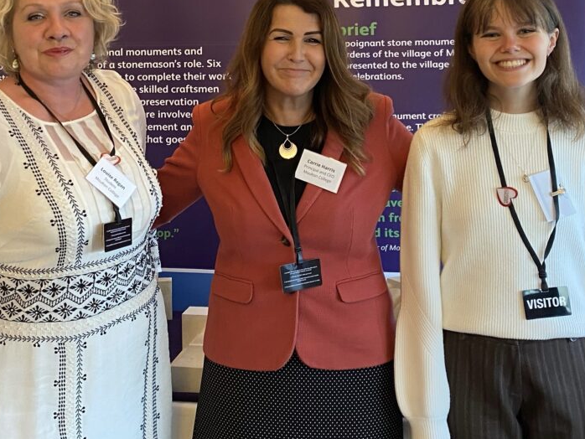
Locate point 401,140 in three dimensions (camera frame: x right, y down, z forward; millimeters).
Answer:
(244, -179, 1504)

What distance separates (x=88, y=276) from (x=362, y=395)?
0.61 meters

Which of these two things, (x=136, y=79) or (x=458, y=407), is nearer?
(x=458, y=407)

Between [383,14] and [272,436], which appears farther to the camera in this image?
[383,14]

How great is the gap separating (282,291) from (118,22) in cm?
69

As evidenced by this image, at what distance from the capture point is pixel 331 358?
54.8 inches

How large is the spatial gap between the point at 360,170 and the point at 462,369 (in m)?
0.44

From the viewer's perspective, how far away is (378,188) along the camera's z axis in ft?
4.74

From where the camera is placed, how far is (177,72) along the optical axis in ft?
9.27

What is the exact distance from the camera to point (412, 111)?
273cm

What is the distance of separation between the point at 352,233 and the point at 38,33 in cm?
75

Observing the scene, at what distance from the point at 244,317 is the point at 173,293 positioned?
5.25ft

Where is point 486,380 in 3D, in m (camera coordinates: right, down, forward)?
(0.37, 0.31, 1.31)

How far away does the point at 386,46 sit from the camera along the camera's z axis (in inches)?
106

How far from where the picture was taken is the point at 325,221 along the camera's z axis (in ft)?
4.55

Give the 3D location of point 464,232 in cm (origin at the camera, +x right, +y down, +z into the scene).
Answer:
(34, 2, 131)

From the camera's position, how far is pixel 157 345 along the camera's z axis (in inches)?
60.6

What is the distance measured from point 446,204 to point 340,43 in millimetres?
415

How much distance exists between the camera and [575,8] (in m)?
2.52

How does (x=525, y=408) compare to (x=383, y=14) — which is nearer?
(x=525, y=408)

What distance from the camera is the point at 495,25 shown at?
1.30 metres
